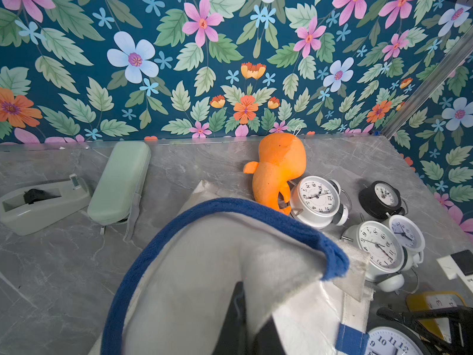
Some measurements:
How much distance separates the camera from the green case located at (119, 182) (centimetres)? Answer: 38.3cm
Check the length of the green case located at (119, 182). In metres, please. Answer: 0.169m
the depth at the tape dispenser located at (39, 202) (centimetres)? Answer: 33.4cm
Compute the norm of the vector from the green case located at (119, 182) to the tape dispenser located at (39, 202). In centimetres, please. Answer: 11.9cm
